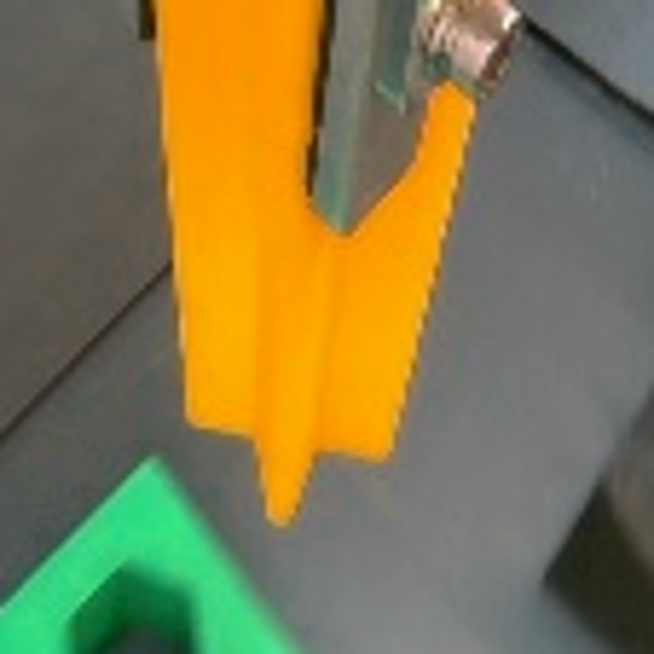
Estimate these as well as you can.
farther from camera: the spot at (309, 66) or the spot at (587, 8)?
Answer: spot at (587, 8)
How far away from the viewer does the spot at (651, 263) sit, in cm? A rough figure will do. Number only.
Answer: 51
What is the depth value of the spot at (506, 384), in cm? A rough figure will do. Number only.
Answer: 47
